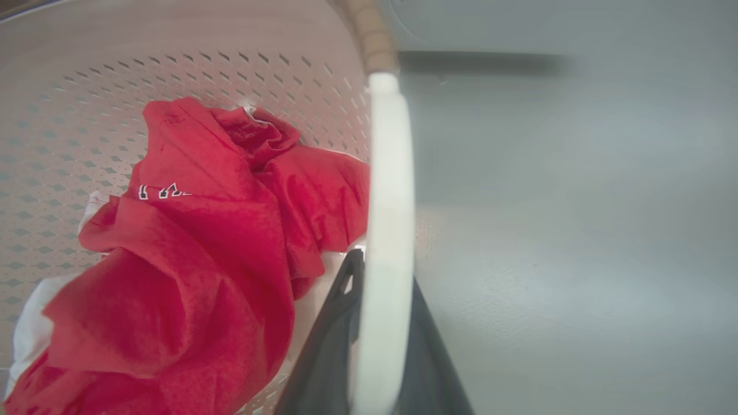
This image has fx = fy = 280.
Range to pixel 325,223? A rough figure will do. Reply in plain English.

Maybe 182 mm.

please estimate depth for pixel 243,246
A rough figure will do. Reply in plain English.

150 mm from the camera.

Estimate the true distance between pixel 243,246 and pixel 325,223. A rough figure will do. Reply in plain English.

That's roughly 52 mm.

